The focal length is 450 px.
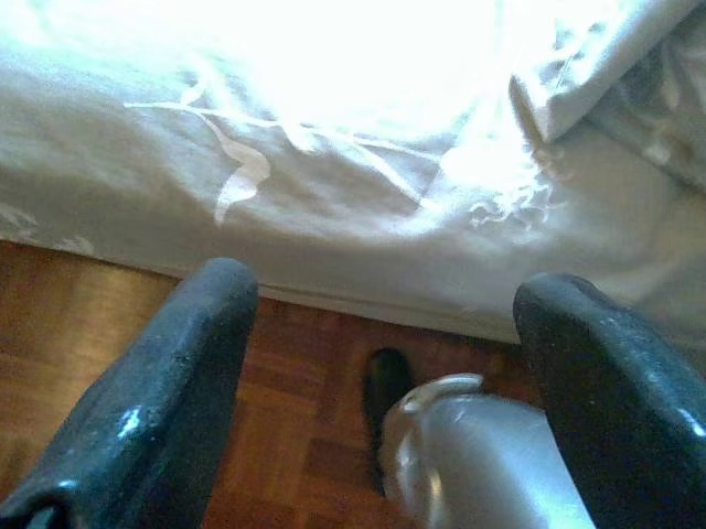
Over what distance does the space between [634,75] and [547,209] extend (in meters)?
0.082

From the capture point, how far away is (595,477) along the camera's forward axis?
2.88 inches

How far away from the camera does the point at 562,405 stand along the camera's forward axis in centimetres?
8.4

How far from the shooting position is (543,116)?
9.27 inches

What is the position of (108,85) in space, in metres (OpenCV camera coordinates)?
(-0.146, -0.106, 0.259)

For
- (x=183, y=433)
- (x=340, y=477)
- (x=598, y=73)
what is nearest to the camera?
(x=183, y=433)

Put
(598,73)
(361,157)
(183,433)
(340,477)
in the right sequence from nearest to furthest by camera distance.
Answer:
(183,433) → (598,73) → (361,157) → (340,477)

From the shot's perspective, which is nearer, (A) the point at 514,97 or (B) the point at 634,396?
(B) the point at 634,396

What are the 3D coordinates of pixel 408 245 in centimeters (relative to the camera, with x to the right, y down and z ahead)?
(3.0, -1.3, 26.3)

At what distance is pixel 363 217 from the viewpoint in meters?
0.260

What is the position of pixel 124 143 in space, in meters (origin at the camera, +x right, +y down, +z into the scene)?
(-0.138, -0.073, 0.261)

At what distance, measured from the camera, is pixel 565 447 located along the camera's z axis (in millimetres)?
83

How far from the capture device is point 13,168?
27.4cm

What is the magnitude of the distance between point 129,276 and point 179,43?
491 mm

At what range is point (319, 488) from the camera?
649mm

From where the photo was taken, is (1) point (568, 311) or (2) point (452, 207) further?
(2) point (452, 207)

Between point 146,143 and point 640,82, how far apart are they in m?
0.276

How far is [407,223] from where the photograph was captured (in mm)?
258

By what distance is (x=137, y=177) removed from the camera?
26.7cm

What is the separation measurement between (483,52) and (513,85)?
27 mm

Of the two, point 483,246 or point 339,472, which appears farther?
point 339,472

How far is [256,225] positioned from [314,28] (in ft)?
0.404

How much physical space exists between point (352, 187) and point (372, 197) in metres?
0.013
